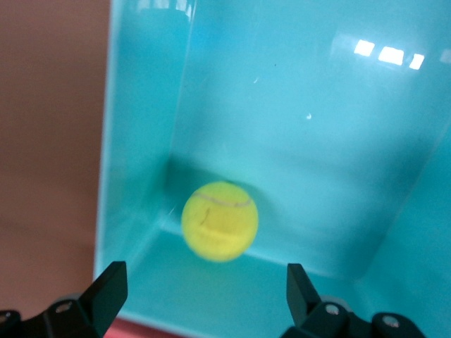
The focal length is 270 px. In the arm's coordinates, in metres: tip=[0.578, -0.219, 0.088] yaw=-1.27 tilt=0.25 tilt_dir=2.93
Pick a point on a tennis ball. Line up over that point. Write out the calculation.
Tennis ball: at (220, 215)
Spot straight below the gripper: (225, 207)
Error right in the image ≈ -0.004 m
Error up in the image ≈ -0.007 m
Image right, in the arm's axes = (cos(yaw), sin(yaw)) = (cos(-1.27), sin(-1.27)) = (0.296, -0.955)
Image up, in the arm's axes = (-sin(yaw), cos(yaw)) = (0.955, 0.296)
Move = error right × image right + error up × image up = -0.004 × (0.296, -0.955) + (-0.007) × (0.955, 0.296) = (-0.008, 0.002) m
New position = tip + move = (0.578, -0.219) + (-0.008, 0.002) = (0.570, -0.217) m
Distance to move = √((-0.008)² + 0.002²) = 0.008 m
Already lined up (within 0.02 m)? 0.008 < 0.02, so yes
